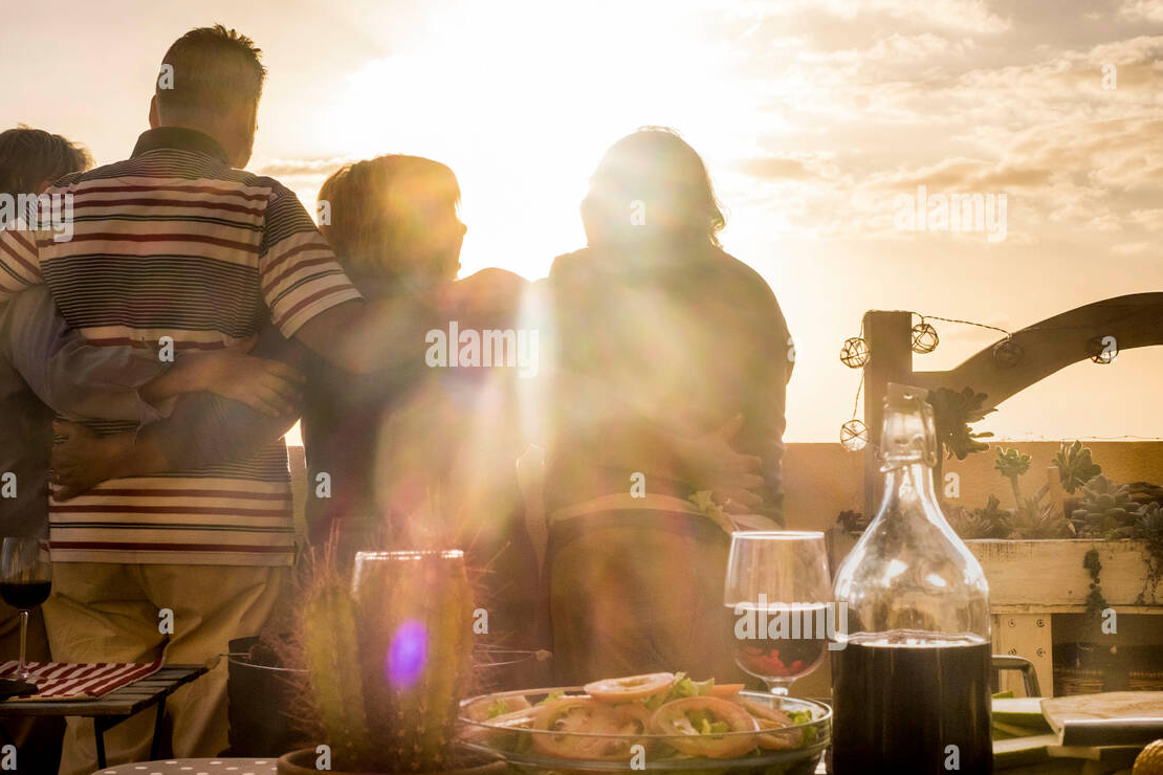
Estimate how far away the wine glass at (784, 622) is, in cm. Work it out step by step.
Edge pixels: (778, 530), (778, 694)
Real span ≈ 16.4 cm
Apparent span = 694 - 530 = 164 px
Focal length ≈ 1160 px
Depth = focal length × real span / apparent span = 1160 × 16.4 / 164 = 116.0 cm
